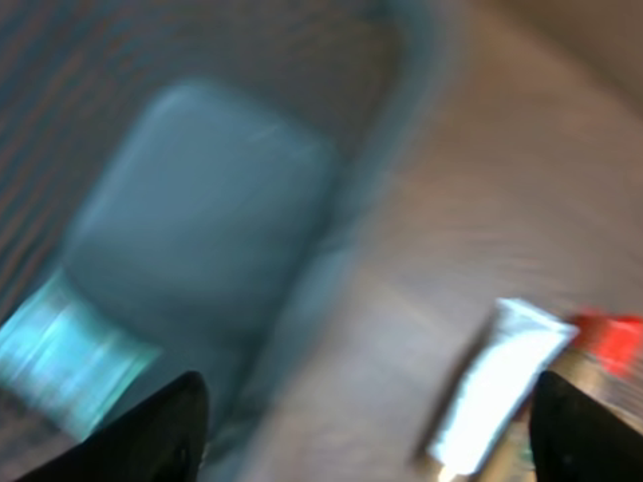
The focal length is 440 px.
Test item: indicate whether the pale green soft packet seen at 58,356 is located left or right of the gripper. That's left.
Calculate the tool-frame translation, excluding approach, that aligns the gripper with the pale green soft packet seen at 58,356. The in-plane displacement from the gripper axis to the pale green soft packet seen at 58,356 amounts to 286 millimeters left and 203 millimeters down.
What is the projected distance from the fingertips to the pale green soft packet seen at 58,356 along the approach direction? The pale green soft packet seen at 58,356: 245 millimeters.
